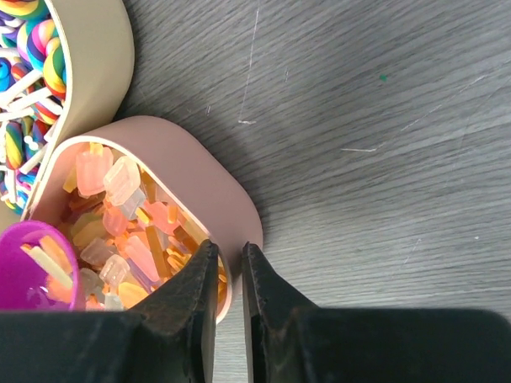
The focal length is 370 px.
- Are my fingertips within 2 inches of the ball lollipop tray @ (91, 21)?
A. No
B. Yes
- A
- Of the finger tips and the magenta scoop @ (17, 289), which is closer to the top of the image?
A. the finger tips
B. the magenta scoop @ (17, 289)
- A
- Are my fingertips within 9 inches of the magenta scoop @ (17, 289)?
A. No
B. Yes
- B
